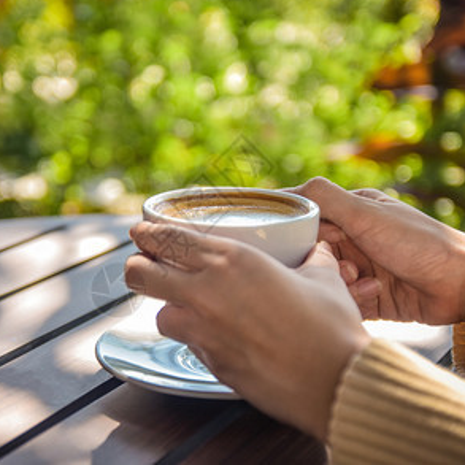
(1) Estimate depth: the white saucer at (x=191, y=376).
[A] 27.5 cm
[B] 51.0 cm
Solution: B
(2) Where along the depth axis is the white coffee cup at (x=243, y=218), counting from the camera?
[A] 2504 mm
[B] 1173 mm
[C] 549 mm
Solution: C
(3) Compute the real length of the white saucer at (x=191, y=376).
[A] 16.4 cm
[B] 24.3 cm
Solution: A
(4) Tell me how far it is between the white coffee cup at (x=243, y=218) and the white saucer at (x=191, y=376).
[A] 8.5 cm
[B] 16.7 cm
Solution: A
